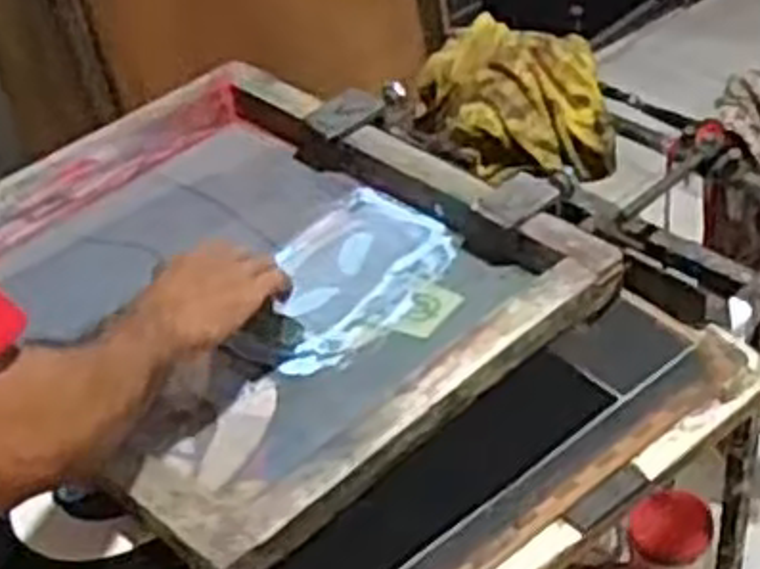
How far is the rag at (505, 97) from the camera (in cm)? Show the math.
Edges: (417, 100), (605, 100)
True span ~ 20.9 cm
Span in pixels = 605 - 417 = 188 px
Focal length ~ 1220 px
Distance from the camera = focal length * true span / span in pixels = 1220 * 20.9 / 188 = 135.6 cm
